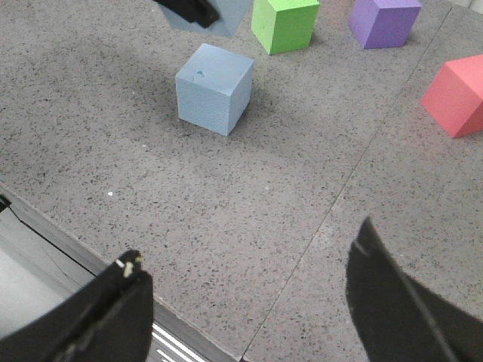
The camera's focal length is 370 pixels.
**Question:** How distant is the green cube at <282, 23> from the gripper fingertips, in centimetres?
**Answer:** 40.4 centimetres

